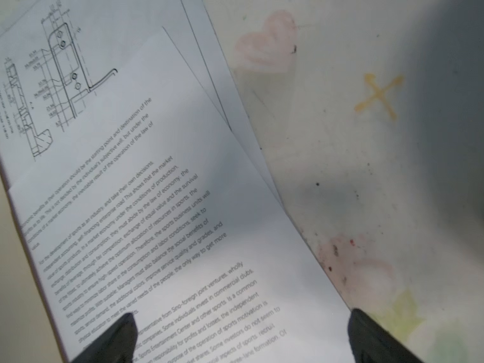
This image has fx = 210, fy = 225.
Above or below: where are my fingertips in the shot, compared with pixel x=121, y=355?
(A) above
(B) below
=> A
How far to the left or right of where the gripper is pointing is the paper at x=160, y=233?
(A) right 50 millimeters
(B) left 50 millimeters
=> B
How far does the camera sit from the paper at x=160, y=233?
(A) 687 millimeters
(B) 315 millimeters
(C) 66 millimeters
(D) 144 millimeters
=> D
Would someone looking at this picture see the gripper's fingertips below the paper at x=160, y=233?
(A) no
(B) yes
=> B
